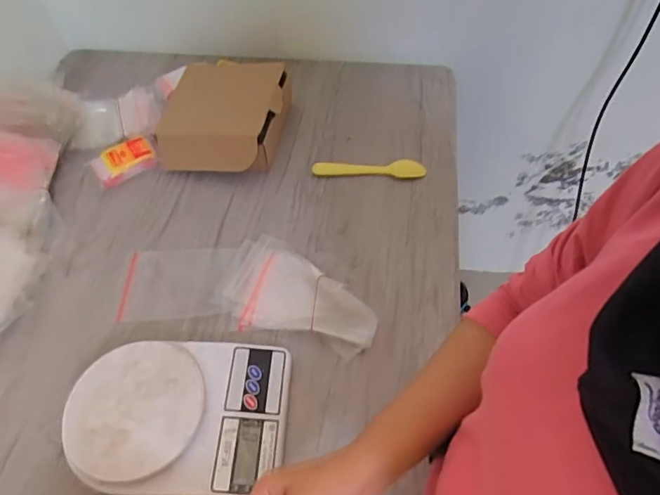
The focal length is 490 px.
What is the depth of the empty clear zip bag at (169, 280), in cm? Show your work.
Edge pixels: (115, 320), (237, 250)
True span across the view: about 16.8 cm
Span in pixels = sqrt((237 - 115)^2 + (320 - 250)^2) = 141 px
Depth = focal length * true span / span in pixels = 490 * 16.8 / 141 = 58.4 cm
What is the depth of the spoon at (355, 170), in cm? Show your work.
Edge pixels: (311, 169), (426, 169)
True span across the view: about 15.9 cm
Span in pixels = 426 - 311 = 115 px
Depth = focal length * true span / span in pixels = 490 * 15.9 / 115 = 67.7 cm
